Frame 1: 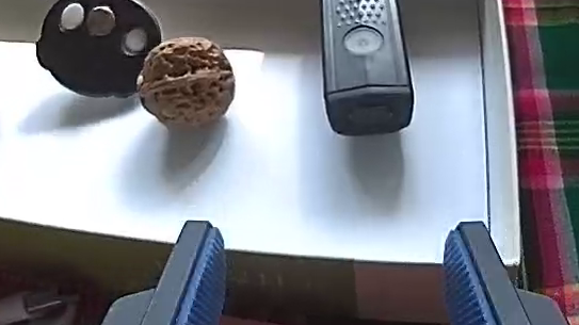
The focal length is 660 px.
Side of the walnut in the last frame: left.
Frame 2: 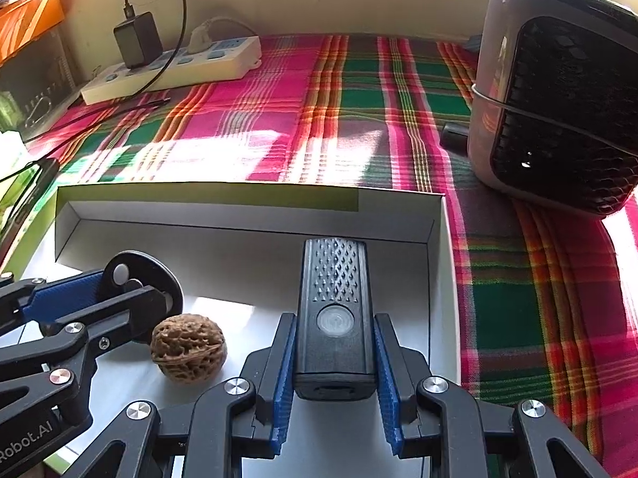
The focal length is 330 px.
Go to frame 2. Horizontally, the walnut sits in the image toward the left.
